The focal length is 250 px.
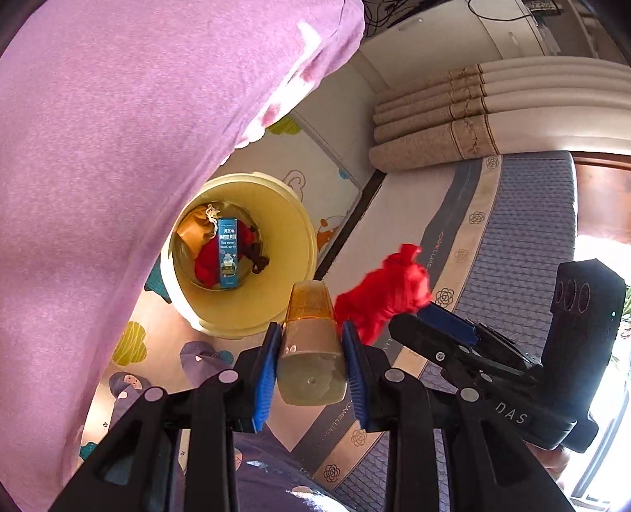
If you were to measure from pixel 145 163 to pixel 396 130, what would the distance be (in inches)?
30.67

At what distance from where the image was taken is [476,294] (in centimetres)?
37.5

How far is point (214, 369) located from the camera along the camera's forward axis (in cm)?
50.8

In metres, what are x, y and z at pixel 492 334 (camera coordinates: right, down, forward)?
(0.142, 0.061, 0.159)

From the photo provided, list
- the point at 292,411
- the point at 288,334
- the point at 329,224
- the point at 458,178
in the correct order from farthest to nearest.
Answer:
the point at 329,224, the point at 458,178, the point at 292,411, the point at 288,334

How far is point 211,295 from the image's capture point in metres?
0.59

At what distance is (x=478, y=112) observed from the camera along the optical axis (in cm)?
47.4

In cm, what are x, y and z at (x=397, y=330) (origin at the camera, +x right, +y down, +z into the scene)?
(5.2, 4.6, 14.9)

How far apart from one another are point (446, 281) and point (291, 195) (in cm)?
33.0

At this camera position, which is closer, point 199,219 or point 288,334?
point 288,334

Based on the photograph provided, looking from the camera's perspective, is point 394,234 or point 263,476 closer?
point 263,476

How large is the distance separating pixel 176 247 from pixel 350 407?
0.52 m

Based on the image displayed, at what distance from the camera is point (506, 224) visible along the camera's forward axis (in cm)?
39.4

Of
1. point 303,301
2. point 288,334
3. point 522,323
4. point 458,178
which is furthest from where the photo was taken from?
point 458,178

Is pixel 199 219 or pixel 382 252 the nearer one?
pixel 199 219

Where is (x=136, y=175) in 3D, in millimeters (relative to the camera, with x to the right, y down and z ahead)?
(-114, -53, 125)

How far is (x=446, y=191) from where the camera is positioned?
579 millimetres

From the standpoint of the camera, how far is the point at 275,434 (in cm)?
48.5

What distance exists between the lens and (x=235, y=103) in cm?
15.9

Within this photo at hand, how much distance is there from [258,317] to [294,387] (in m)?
0.39

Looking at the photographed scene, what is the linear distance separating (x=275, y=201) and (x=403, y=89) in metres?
0.63

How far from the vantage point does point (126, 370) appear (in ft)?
1.69

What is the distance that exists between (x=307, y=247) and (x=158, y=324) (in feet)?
1.51
